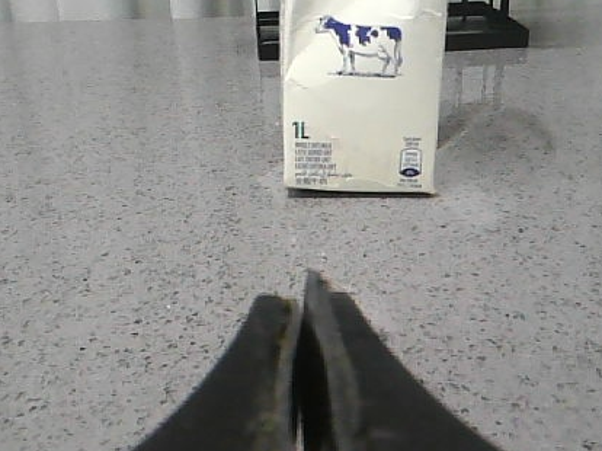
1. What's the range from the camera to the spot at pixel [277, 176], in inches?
14.9 inches
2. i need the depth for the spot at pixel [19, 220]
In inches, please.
13.4 inches
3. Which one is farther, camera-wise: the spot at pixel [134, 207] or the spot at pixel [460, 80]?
The spot at pixel [460, 80]
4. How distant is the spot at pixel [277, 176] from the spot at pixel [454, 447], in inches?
12.3 inches
